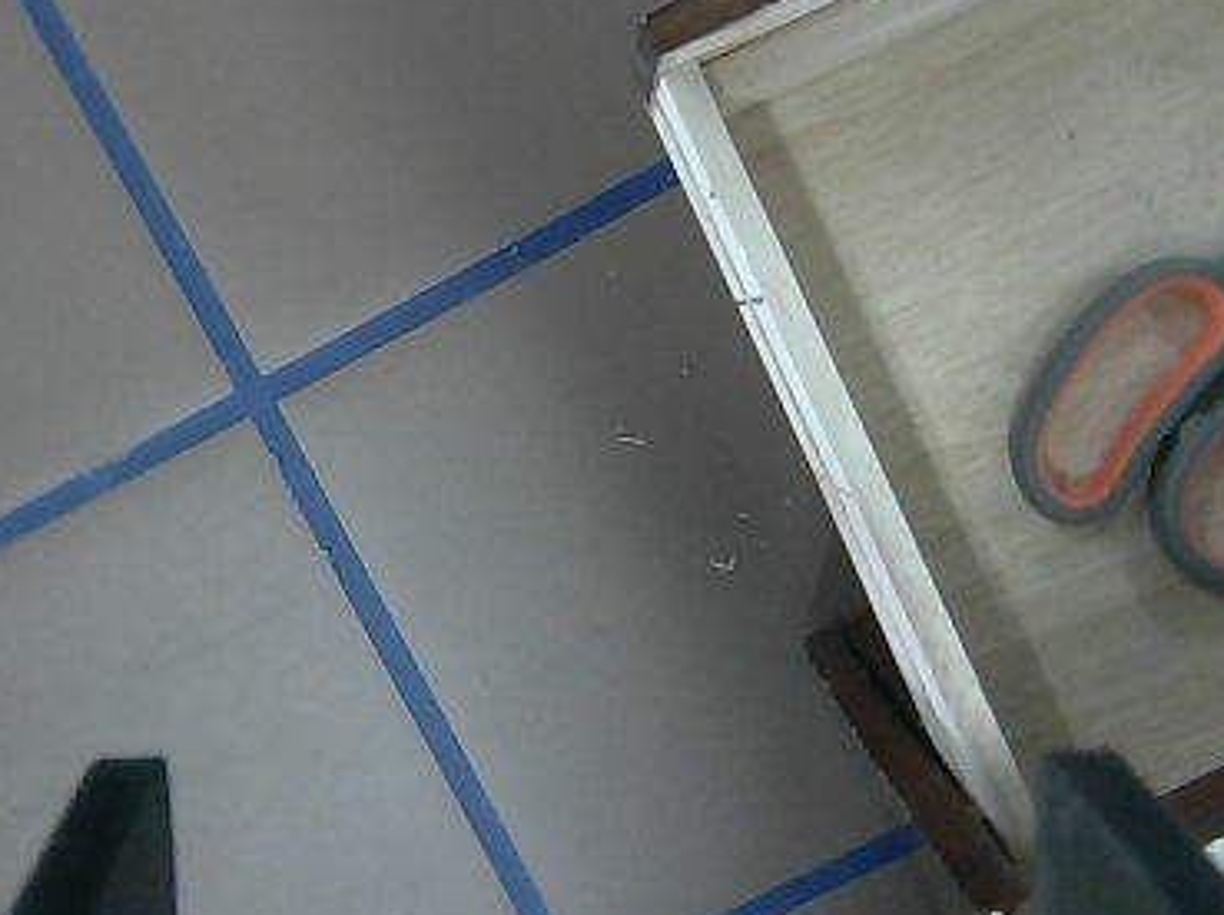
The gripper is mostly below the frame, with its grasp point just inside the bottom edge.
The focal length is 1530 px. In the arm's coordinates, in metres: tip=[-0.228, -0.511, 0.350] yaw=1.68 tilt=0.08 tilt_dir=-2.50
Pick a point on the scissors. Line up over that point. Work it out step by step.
Scissors: pixel (1185, 382)
Going straight down, the gripper lands at: (560, 491)
Error right in the picture: about 0.153 m
Error up in the picture: about 0.043 m
Picture right, in the arm's axes = (cos(yaw), sin(yaw)) = (cos(1.68), sin(1.68)) = (-0.109, 0.994)
Picture up, in the arm's axes = (-sin(yaw), cos(yaw)) = (-0.994, -0.109)
Move = error right * picture right + error up * picture up = 0.153 * (-0.109, 0.994) + 0.043 * (-0.994, -0.109) = (-0.059, 0.147) m
New position = tip + move = (-0.228, -0.511) + (-0.059, 0.147) = (-0.287, -0.364) m
Distance to move = sqrt((-0.059)^2 + 0.147^2) = 0.158 m
Lined up before moving (within 0.02 m)? 0.158 >= 0.02, so no
